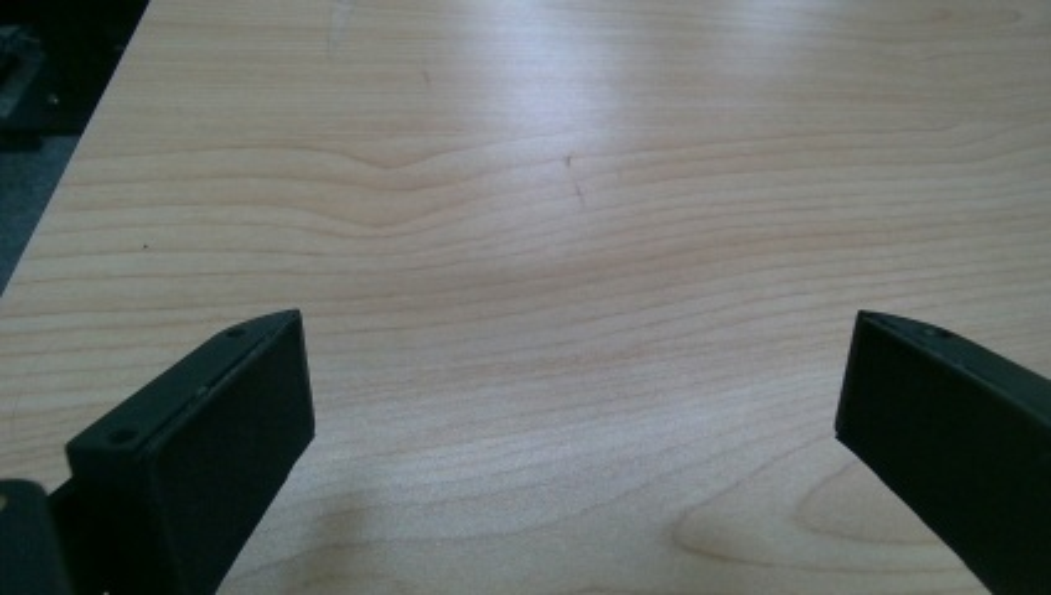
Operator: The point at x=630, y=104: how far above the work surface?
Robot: ~0.0 inches
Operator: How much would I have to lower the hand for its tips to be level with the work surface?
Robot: ~0.8 inches
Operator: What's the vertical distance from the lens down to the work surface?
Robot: ~4.5 inches
